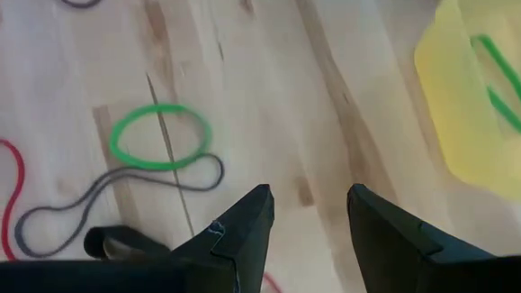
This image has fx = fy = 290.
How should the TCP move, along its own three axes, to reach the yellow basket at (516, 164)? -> right 15.1cm; down 2.6cm; forward 9.2cm
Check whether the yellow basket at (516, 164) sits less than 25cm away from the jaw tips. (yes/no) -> yes
